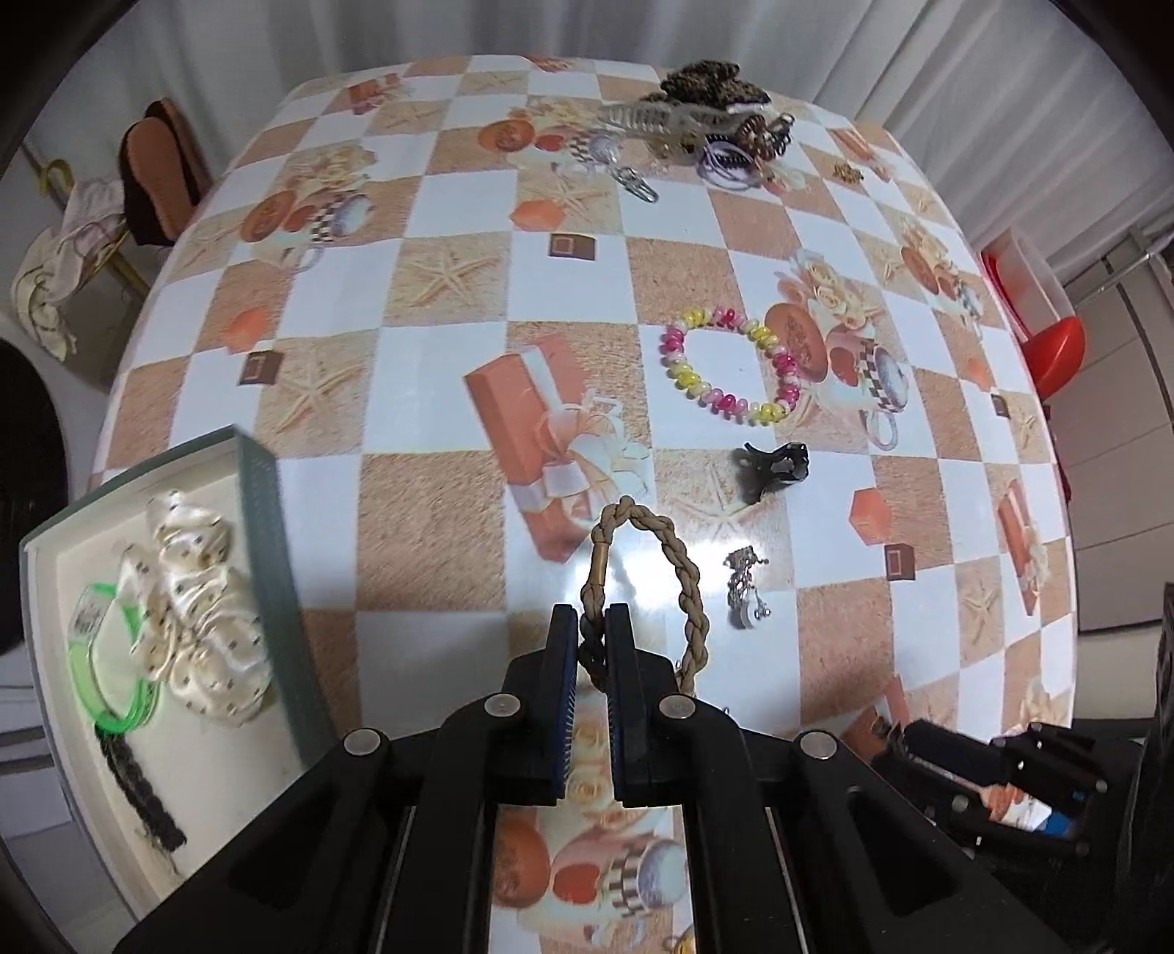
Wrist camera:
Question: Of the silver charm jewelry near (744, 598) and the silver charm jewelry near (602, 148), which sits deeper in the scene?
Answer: the silver charm jewelry near (602, 148)

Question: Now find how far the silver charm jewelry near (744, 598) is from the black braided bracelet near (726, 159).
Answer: 0.308m

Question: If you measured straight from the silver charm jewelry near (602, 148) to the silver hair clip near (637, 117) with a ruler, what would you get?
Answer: 0.048m

